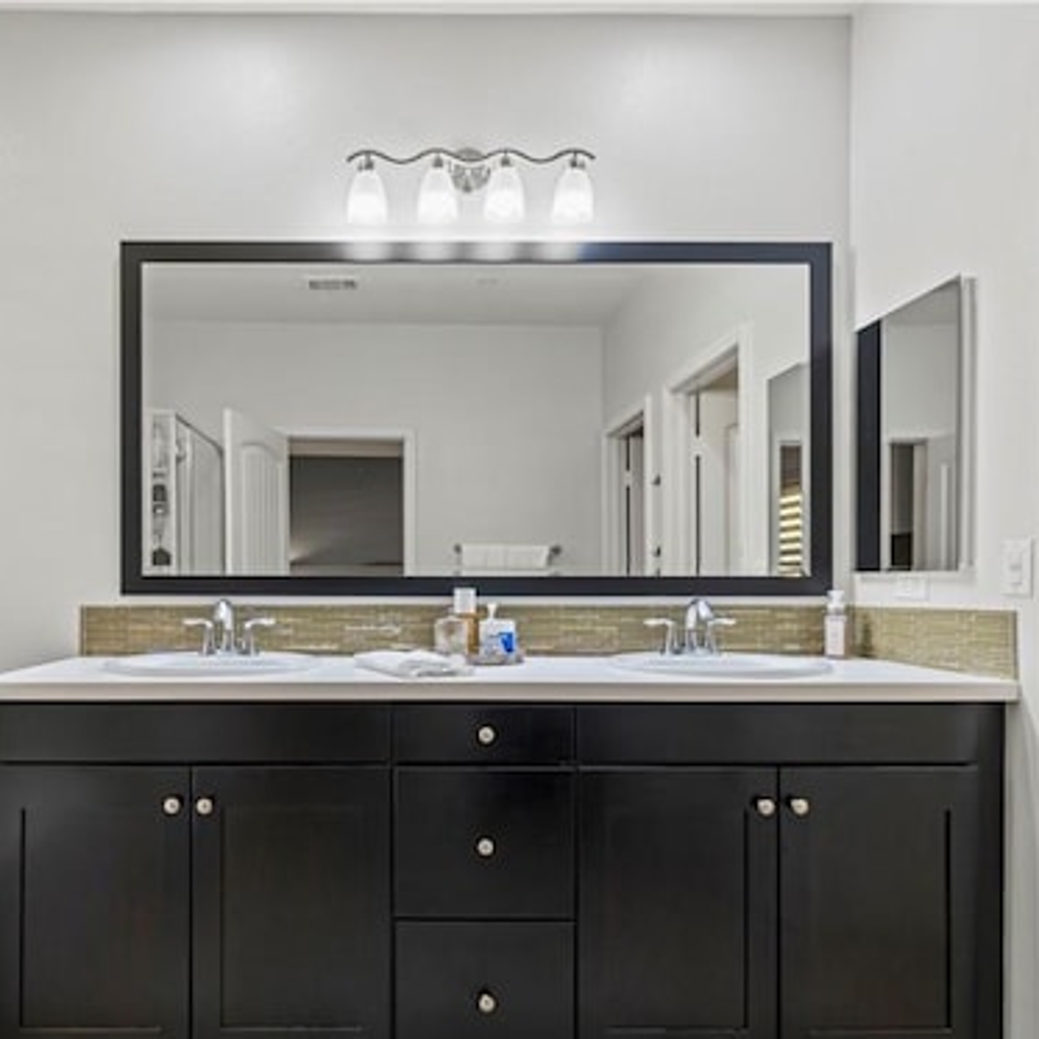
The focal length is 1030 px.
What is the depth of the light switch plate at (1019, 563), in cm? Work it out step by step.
Opposite edges: (1018, 537), (1018, 597)
Real size ≈ 11.2 cm
Size in pixels = 597 - 537 = 60 px
Depth = focal length · real size / size in pixels = 1030 · 11.2 / 60 = 192.3 cm
